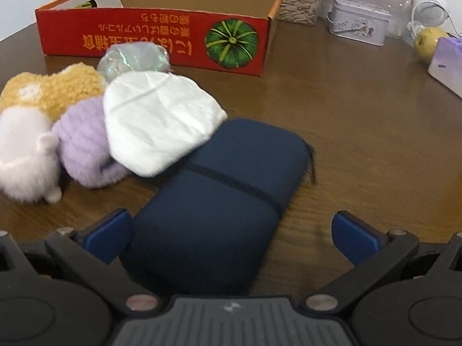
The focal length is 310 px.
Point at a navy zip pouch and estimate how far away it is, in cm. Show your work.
Location: (216, 206)
Edges: (163, 181), (272, 237)
Size in the image = √((272 - 163)² + (237 - 181)²) = 123 px
Physical size ≈ 6.9 cm
Depth = focal length × physical size / size in the image = 310 × 6.9 / 123 = 17.4 cm
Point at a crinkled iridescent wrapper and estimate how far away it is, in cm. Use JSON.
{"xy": [133, 60], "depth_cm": 24.7}
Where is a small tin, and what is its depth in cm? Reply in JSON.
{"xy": [358, 25], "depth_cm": 48.1}
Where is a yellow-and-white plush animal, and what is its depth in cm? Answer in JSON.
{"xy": [26, 140], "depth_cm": 16.3}
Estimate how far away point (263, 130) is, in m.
0.209
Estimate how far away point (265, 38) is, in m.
0.311
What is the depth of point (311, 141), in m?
0.257
